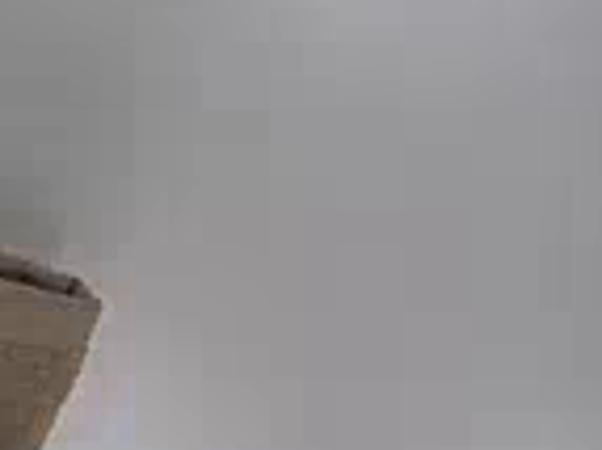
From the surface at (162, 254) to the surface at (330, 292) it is 3.1 in.
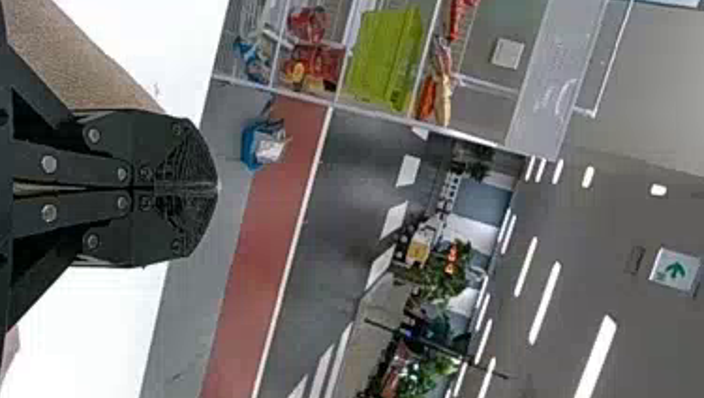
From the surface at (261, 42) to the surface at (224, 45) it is 6.3 in.
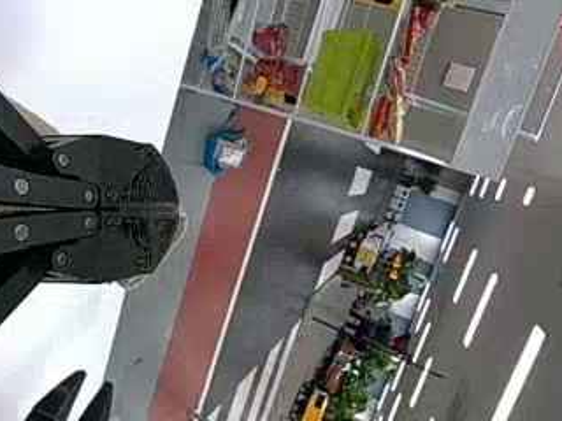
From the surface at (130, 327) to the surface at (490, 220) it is 296.2 in.
